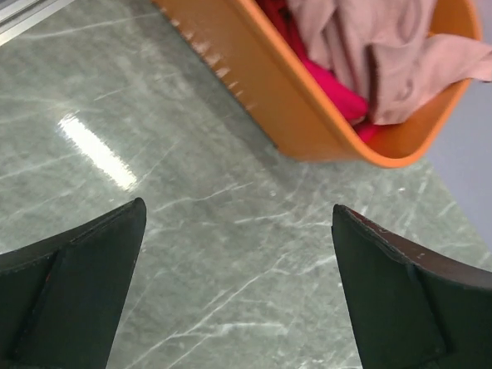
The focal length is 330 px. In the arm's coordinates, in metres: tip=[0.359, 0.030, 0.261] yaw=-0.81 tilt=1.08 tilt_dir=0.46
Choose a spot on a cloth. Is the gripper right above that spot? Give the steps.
Cloth: pixel (352, 106)
Going straight down, the gripper lands at: (141, 209)
Offset right in the image ≈ 0.188 m
Offset up in the image ≈ 0.112 m
Image right, in the arm's axes = (cos(yaw), sin(yaw)) = (cos(-0.81), sin(-0.81)) = (0.689, -0.724)
Image up, in the arm's axes = (-sin(yaw), cos(yaw)) = (0.724, 0.689)
Move = offset right · image right + offset up · image up = 0.188 · (0.689, -0.724) + 0.112 · (0.724, 0.689) = (0.211, -0.059) m
New position = tip + move = (0.359, 0.030) + (0.211, -0.059) = (0.570, -0.029) m
Distance to move = √(0.211² + (-0.059)²) = 0.219 m
Lined up (within 0.02 m)? 0.219 ≥ 0.02, so no
